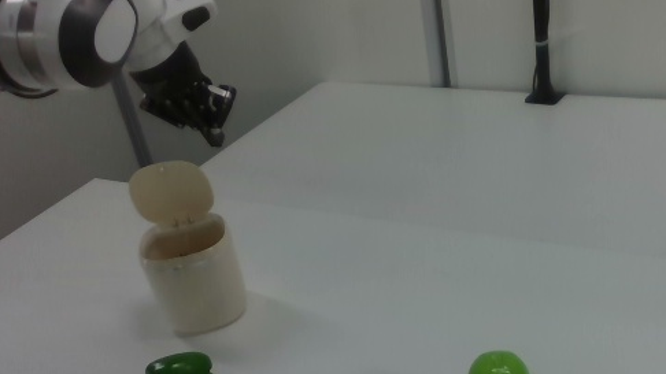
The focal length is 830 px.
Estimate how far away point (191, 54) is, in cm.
97.3
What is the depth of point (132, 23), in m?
0.836
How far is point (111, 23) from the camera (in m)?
0.808
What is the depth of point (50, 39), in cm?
77.8
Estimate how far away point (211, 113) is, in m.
1.061
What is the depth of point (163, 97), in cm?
97.6
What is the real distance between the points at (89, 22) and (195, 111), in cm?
24.5
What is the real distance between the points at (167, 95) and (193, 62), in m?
0.049
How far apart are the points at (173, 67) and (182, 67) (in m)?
0.013
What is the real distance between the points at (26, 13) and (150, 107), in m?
0.261
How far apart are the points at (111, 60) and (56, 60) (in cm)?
5.0
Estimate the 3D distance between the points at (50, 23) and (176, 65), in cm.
18.5
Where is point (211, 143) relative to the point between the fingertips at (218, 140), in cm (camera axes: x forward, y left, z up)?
-1.3, 0.6, -0.6
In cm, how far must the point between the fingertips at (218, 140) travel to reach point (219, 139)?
1.8
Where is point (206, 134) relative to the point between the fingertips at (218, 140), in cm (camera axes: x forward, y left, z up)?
-2.7, 0.9, 0.3
